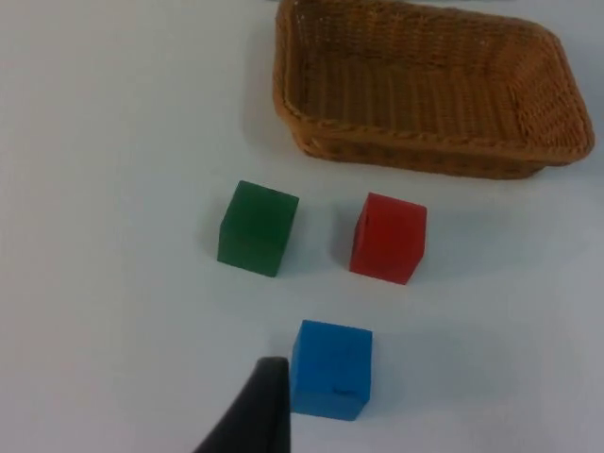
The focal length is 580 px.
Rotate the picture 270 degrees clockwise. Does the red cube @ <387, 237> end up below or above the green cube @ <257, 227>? above
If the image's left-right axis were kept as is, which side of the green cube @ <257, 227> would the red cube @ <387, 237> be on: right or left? right
